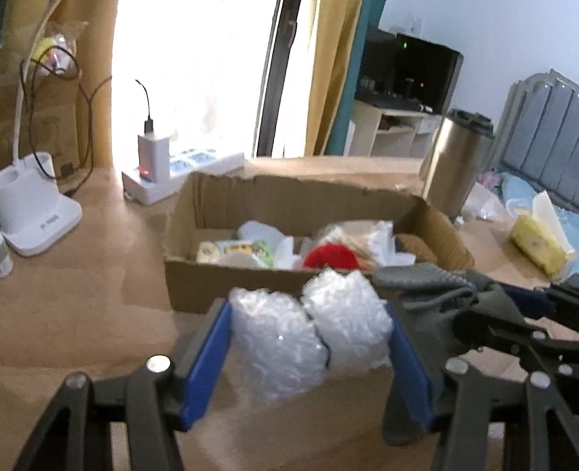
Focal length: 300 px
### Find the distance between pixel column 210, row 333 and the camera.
95 mm

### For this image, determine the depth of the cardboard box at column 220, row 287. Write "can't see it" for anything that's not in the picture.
208 mm

